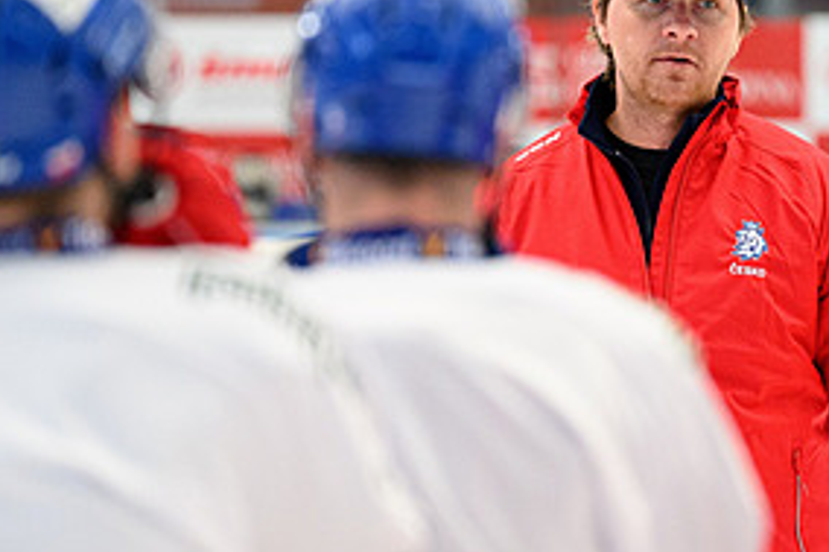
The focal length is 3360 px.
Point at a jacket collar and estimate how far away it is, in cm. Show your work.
Location: (602, 109)
Endpoints: (567, 115), (737, 109)
Apparent size = √((737 − 567)² + (115 − 109)²) = 170 px
True size ≈ 20.9 cm
Depth = focal length × true size ÷ apparent size = 3360 × 20.9 ÷ 170 = 413.1 cm
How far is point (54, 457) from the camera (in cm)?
247.2
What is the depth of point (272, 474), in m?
2.539
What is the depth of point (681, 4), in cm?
412.6
